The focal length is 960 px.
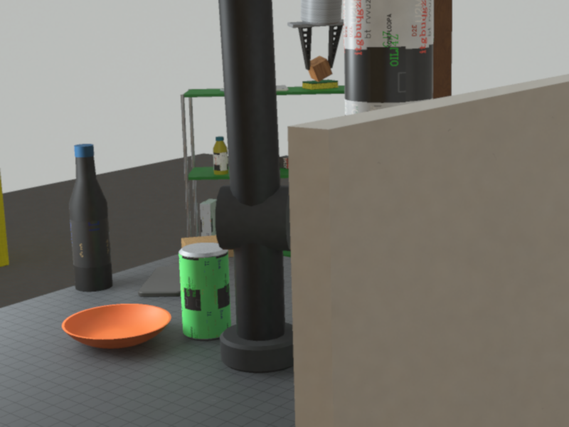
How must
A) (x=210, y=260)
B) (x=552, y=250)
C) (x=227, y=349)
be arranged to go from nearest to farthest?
(x=552, y=250), (x=227, y=349), (x=210, y=260)

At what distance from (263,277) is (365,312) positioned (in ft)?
2.518

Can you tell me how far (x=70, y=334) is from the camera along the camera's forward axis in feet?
4.091

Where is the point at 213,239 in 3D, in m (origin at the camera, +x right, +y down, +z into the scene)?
(-0.127, 0.047, 1.714)

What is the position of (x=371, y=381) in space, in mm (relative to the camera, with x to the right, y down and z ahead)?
(37, 72, 409)

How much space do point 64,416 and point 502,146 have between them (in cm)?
72.9

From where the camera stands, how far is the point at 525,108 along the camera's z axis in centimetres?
49.5

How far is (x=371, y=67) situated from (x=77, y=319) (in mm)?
620

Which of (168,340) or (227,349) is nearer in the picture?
(227,349)

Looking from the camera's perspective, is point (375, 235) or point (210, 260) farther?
point (210, 260)

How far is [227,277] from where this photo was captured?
4.218 ft

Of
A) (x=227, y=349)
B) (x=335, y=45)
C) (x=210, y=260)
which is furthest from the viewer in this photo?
(x=335, y=45)

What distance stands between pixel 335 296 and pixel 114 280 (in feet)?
4.079

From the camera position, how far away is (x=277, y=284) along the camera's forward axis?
3.859 feet

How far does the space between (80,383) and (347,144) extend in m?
0.856

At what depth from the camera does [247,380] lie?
1150mm

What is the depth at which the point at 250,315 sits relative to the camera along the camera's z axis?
1.176 m

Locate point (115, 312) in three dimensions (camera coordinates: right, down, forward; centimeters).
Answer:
(-24.0, 14.0, 135.8)

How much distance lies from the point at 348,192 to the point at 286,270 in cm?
123.6

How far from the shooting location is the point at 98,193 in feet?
4.935

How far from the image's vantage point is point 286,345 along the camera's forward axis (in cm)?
117.1

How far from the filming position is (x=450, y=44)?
2.848m

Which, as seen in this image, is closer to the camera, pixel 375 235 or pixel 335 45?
pixel 375 235
